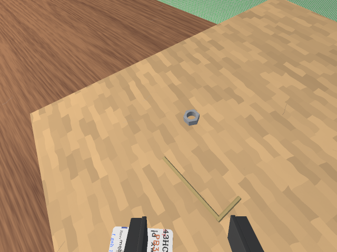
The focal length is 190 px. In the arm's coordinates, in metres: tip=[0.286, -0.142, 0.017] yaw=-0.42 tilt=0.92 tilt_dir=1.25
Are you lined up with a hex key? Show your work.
Hex key: pixel (200, 198)
Spot straight below the gripper: (191, 232)
Error right in the picture ≈ 0.011 m
Error up in the picture ≈ 0.027 m
Picture right, in the arm's axes = (cos(yaw), sin(yaw)) = (cos(-0.42), sin(-0.42)) = (0.913, -0.408)
Picture up, in the arm's axes = (-sin(yaw), cos(yaw)) = (0.408, 0.913)
Move = error right · picture right + error up · picture up = 0.011 · (0.913, -0.408) + 0.027 · (0.408, 0.913) = (0.021, 0.020) m
Target = tip + move = (0.286, -0.142) + (0.021, 0.020) = (0.307, -0.122) m
Distance to move = √(0.021² + 0.020²) = 0.029 m
Lined up (within 0.02 m)? 0.029 ≥ 0.02, so no
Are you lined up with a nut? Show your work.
Nut: pixel (191, 114)
Spot straight below the gripper: (191, 232)
Error right in the picture ≈ 0.010 m
Error up in the picture ≈ 0.120 m
Picture right, in the arm's axes = (cos(yaw), sin(yaw)) = (cos(-0.42), sin(-0.42)) = (0.913, -0.408)
Picture up, in the arm's axes = (-sin(yaw), cos(yaw)) = (0.408, 0.913)
Move = error right · picture right + error up · picture up = 0.010 · (0.913, -0.408) + 0.120 · (0.408, 0.913) = (0.058, 0.105) m
Target = tip + move = (0.286, -0.142) + (0.058, 0.105) = (0.344, -0.037) m
Distance to move = √(0.058² + 0.105²) = 0.120 m
Lined up (within 0.02 m)? 0.120 ≥ 0.02, so no
